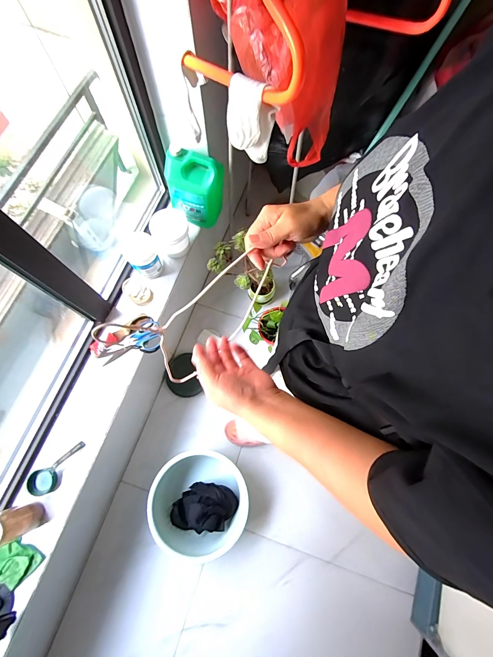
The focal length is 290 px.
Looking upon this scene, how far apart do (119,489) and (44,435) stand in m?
0.392

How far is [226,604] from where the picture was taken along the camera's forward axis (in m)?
1.010

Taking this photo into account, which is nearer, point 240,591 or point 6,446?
point 6,446

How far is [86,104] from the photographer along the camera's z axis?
5.362 ft

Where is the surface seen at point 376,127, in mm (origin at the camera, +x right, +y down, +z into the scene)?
(450, -695, 1008)

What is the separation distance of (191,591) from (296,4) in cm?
163.8

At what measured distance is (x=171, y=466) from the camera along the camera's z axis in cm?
102.8

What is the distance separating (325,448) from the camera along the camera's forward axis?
0.294 meters

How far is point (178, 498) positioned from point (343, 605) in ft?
2.225

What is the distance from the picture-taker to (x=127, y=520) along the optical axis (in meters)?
1.098

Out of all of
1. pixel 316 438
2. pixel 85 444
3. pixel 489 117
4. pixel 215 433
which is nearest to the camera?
pixel 489 117

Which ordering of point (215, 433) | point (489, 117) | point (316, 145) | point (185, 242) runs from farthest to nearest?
1. point (215, 433)
2. point (185, 242)
3. point (316, 145)
4. point (489, 117)

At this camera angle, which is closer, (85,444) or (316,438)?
(316,438)

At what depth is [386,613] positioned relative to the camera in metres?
0.988

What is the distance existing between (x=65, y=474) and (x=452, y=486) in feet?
3.269

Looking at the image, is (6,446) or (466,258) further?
(6,446)

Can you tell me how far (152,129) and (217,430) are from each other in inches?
47.87

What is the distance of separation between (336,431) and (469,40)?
1280 mm

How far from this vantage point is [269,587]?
101.9 centimetres

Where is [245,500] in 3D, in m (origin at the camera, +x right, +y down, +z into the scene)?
(-0.004, 0.639, 1.084)

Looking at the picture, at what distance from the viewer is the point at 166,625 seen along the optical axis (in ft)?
3.303

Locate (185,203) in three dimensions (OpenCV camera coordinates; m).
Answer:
(-0.213, -0.435, 1.015)

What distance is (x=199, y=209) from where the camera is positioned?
3.320ft
